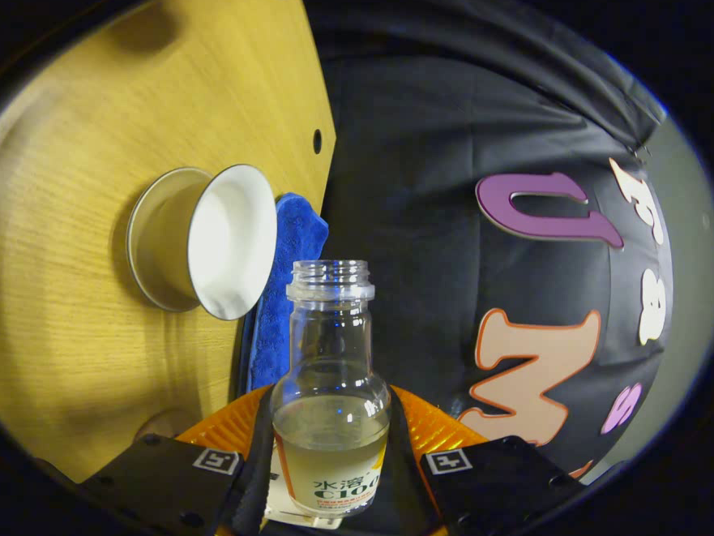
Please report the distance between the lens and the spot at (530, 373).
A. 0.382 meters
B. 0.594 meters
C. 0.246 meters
A. 0.382 meters
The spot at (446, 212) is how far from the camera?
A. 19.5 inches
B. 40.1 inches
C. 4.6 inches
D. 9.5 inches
A. 19.5 inches
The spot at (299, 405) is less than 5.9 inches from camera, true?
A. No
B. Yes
B. Yes
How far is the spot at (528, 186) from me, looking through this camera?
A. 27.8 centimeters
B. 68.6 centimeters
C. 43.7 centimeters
C. 43.7 centimeters
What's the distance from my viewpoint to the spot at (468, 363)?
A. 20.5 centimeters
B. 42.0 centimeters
B. 42.0 centimeters
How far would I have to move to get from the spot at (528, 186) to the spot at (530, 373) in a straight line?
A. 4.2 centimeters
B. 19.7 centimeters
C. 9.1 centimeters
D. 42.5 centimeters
D. 42.5 centimeters
